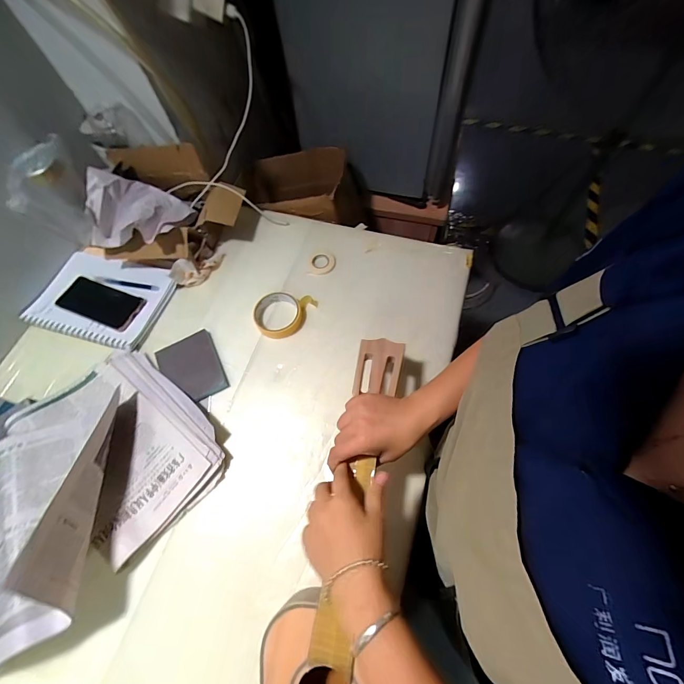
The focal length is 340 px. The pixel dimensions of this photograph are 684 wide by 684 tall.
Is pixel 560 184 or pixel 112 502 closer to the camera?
pixel 112 502

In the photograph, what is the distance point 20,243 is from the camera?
0.639 m

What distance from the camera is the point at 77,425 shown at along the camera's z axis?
53.2 centimetres

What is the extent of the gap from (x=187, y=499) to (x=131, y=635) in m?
0.168

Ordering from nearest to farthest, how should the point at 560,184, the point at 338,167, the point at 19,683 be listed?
the point at 19,683
the point at 338,167
the point at 560,184

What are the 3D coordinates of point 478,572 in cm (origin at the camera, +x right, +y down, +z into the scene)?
(8.3, 14.0, 20.8)

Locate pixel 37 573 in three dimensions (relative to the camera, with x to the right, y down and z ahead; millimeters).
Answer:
(-321, 243, 360)

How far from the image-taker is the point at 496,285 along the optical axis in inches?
54.05

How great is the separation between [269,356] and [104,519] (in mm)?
329

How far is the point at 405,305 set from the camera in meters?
0.624

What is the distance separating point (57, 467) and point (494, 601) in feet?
1.912

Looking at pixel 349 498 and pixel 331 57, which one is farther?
pixel 331 57

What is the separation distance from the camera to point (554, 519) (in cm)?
17.6

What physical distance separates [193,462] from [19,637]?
0.242 meters

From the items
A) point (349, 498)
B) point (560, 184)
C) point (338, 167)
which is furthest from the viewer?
point (560, 184)

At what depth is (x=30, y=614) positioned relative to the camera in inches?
15.57

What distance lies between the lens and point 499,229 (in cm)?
145.6

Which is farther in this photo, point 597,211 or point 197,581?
point 597,211

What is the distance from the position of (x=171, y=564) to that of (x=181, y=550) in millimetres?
21

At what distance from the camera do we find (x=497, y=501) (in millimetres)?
206

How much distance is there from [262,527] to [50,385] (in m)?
0.462

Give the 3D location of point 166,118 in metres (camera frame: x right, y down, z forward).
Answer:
(-0.324, -0.411, 0.628)

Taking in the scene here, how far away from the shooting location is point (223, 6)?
1.724 ft
